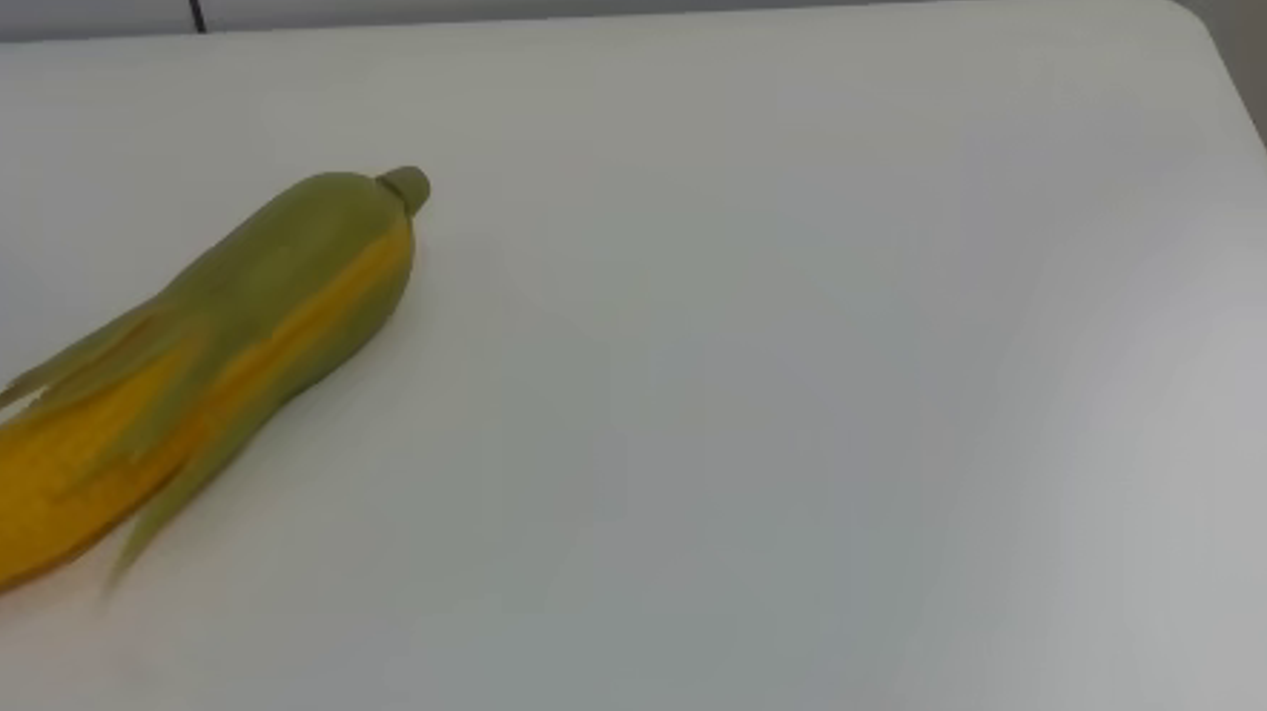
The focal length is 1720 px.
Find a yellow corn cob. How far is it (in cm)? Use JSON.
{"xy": [141, 411], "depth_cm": 48.0}
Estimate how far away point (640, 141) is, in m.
0.64
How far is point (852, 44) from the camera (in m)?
0.68
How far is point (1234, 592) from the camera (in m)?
0.49
